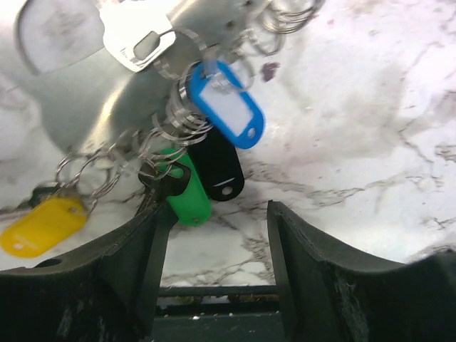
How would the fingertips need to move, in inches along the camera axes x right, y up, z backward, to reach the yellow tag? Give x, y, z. (-3.2, -0.1, 0.3)
